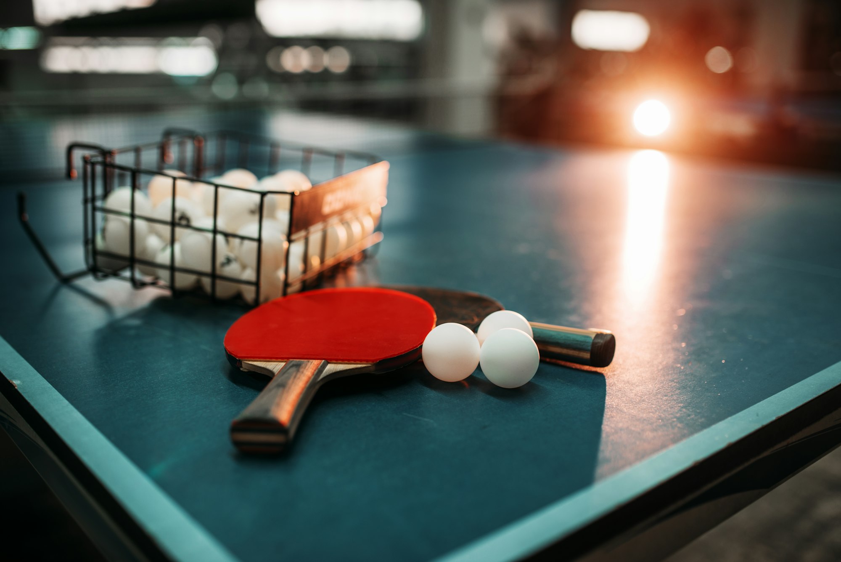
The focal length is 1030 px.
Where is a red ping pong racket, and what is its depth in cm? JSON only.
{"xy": [318, 352], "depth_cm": 68.0}
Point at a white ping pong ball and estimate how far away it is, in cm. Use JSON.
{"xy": [509, 358], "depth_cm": 67.1}
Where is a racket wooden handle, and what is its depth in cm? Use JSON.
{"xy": [277, 408], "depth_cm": 60.1}
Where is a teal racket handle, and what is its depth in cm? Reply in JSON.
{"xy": [574, 344], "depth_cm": 71.6}
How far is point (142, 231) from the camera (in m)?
0.856
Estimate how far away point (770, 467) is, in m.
0.654
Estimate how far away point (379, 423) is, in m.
0.636
